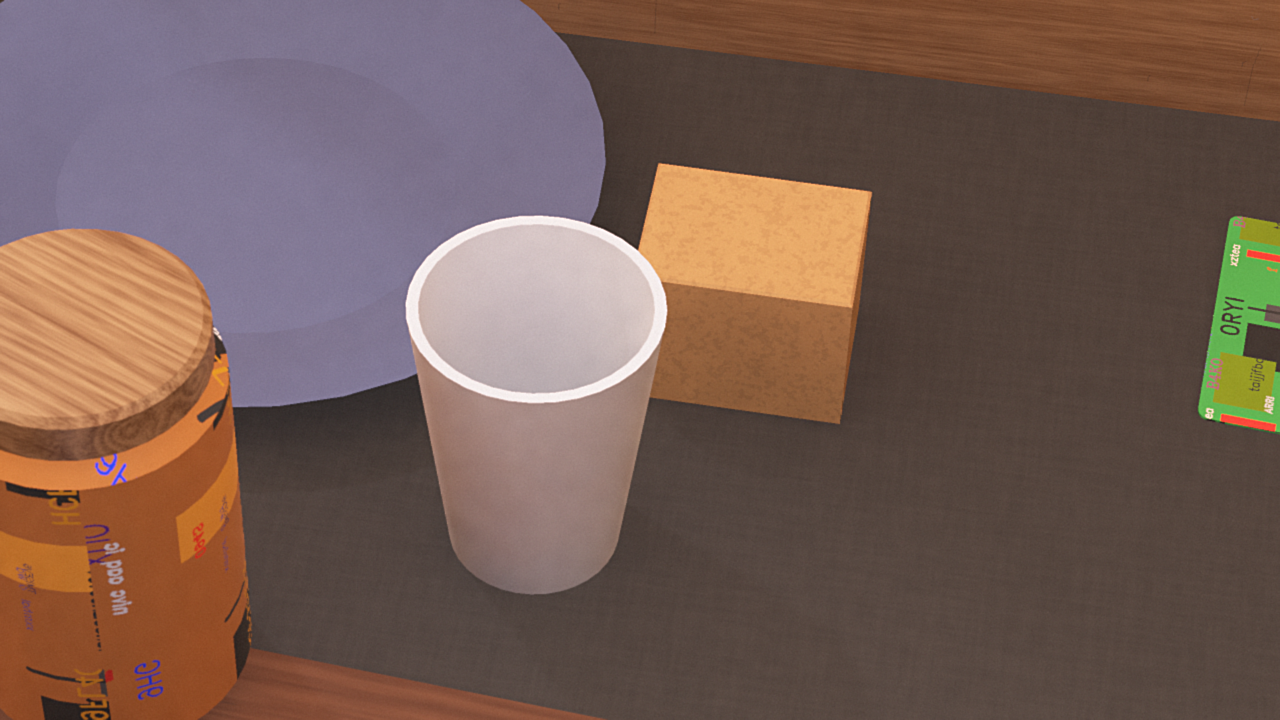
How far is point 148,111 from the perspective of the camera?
1.016 m

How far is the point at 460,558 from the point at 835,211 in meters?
0.145

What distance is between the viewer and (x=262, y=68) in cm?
103.1

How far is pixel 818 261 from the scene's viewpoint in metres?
0.916

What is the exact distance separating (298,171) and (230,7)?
0.072 m

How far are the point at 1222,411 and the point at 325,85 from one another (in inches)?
11.58

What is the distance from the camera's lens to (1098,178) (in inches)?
39.91

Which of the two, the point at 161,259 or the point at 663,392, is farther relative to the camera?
the point at 663,392

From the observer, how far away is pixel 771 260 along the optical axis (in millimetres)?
915

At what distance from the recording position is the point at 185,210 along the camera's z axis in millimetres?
986

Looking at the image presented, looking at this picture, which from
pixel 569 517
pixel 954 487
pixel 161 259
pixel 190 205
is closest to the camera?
pixel 161 259

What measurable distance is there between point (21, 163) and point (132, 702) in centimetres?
22.3

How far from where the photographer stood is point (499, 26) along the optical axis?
3.369ft

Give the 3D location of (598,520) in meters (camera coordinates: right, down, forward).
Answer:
(-0.011, 0.043, 0.877)

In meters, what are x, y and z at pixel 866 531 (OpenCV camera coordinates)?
(0.063, 0.047, 0.913)

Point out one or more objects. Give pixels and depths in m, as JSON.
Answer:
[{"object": "cup", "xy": [535, 336], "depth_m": 0.892}]

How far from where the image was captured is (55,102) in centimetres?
101.1

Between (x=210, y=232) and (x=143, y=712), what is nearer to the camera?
(x=143, y=712)
